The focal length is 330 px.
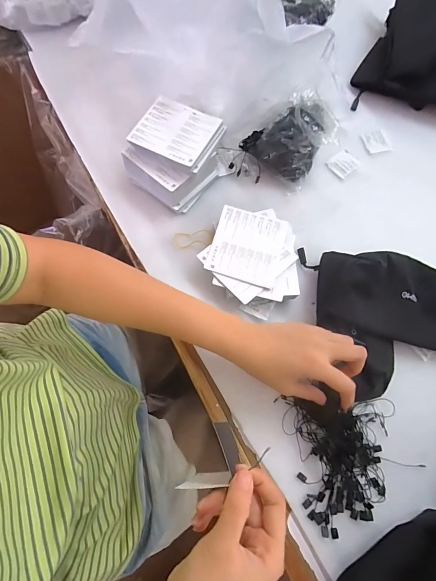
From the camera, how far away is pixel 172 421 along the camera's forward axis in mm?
462

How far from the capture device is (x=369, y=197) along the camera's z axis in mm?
511

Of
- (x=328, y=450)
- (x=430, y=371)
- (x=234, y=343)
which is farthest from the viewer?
(x=430, y=371)

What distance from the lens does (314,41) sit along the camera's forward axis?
467mm

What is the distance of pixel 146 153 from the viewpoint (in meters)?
0.456

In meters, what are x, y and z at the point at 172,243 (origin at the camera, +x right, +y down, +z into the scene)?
(-0.065, -0.065, 0.466)

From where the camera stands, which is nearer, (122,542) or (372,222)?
(122,542)

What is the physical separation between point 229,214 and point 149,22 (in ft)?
0.989

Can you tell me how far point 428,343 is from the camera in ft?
1.350

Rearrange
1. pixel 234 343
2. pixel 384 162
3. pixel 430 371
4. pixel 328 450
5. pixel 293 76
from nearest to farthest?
1. pixel 234 343
2. pixel 328 450
3. pixel 430 371
4. pixel 293 76
5. pixel 384 162

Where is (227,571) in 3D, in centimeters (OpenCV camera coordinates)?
(0.6, 19.2, 20.7)

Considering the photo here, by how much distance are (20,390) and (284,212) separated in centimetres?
40.4

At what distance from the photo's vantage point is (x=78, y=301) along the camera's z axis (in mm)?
325

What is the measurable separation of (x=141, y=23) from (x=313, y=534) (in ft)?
2.322

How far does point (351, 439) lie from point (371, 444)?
2.6cm

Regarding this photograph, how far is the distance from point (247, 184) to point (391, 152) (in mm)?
239

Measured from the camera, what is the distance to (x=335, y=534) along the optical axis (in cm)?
33.7

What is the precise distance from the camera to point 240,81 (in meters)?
0.461

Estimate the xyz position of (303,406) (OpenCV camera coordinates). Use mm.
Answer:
(101, 138, 381)

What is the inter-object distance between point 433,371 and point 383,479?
0.496 feet

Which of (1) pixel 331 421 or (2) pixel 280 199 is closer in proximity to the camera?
(1) pixel 331 421

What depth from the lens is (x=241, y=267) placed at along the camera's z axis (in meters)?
0.424

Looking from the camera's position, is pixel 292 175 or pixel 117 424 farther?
pixel 292 175
